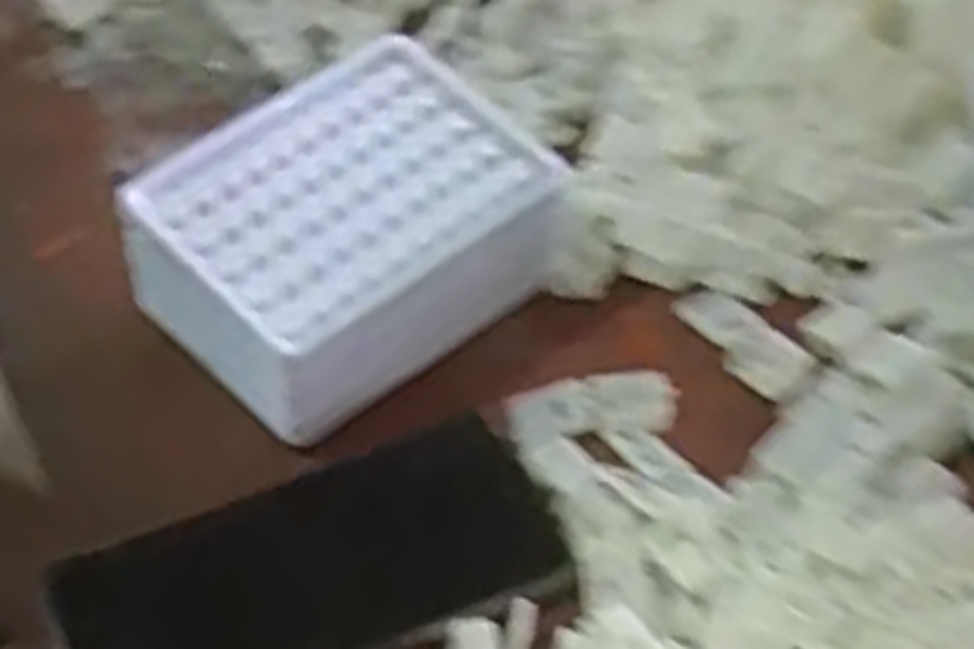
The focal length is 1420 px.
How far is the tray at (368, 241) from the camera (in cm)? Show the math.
Edges: (175, 342), (506, 117)
Real span ≈ 14.5 cm
Span in pixels = √((506 - 175)² + (342 - 117)²) = 400 px
Depth = focal length · real span / span in pixels = 1420 · 14.5 / 400 = 51.5 cm
